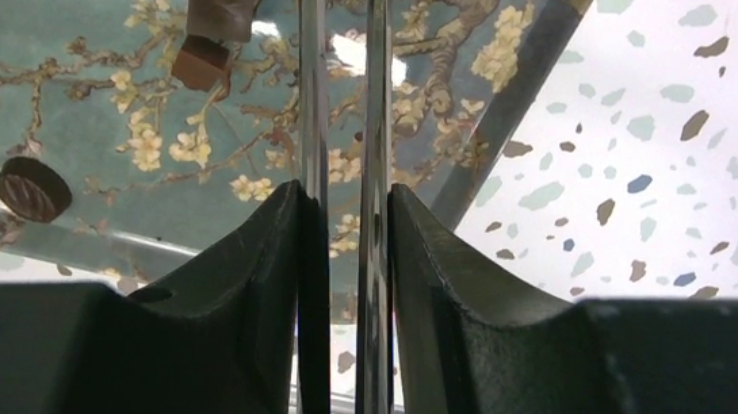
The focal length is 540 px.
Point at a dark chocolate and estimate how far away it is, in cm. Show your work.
Pixel: (29, 186)
Opposite edges: (5, 163), (58, 215)
Size in the image = sqrt((58 - 5)^2 + (215 - 163)^2) = 74 px
Real size ≈ 3.5 cm
Depth = focal length * real size / size in the image = 540 * 3.5 / 74 = 25.5 cm
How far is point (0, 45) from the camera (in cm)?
23.4
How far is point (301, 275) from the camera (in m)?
0.128
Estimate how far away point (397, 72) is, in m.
0.264
